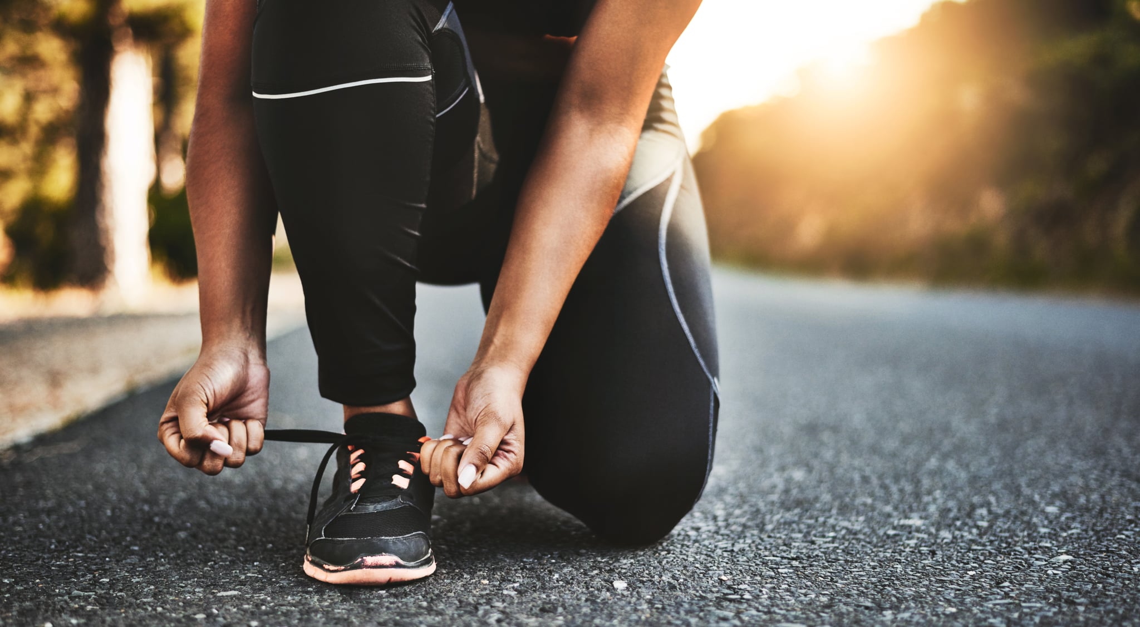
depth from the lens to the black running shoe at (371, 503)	93 centimetres
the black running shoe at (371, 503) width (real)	9 centimetres
